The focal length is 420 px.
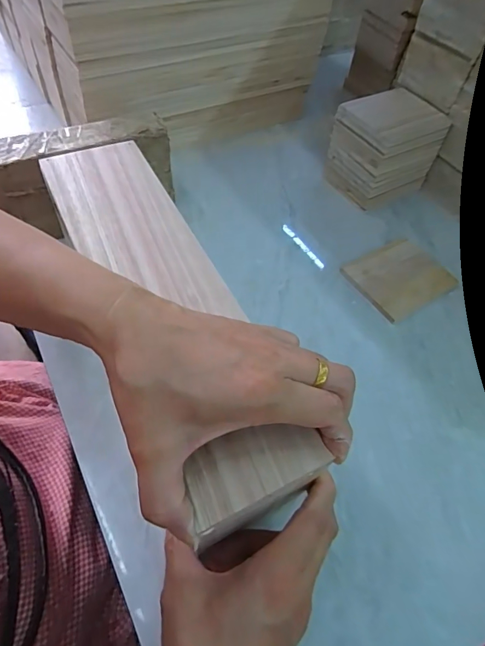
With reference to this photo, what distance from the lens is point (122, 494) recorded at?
327 mm

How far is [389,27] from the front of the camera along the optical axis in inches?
25.38

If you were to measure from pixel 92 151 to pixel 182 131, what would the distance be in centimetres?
21.8

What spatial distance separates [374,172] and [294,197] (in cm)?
10.6

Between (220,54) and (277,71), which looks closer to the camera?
(220,54)

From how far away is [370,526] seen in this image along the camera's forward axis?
0.331m

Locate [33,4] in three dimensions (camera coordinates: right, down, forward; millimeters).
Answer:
(-245, -375, 490)

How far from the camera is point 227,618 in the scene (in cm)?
22.1

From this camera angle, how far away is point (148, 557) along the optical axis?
0.309 meters

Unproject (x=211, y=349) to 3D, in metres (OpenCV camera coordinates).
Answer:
(-0.016, 0.014, 0.217)

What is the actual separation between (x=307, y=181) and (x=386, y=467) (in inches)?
15.28

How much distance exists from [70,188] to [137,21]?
0.220 meters

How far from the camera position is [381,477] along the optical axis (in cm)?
35.4

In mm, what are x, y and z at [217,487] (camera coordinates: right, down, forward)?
(-14, 89, 226)

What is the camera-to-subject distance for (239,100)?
58.3 centimetres

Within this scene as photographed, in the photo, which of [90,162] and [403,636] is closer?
[403,636]

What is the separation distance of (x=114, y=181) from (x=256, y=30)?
30.6 centimetres

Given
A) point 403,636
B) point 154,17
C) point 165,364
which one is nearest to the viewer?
point 165,364

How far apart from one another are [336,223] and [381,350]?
0.618 feet

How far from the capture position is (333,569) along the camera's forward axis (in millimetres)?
311

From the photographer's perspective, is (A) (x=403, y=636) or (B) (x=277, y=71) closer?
(A) (x=403, y=636)

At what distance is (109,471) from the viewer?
33.4cm

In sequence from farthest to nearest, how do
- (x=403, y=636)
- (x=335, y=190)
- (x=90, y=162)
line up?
1. (x=335, y=190)
2. (x=90, y=162)
3. (x=403, y=636)
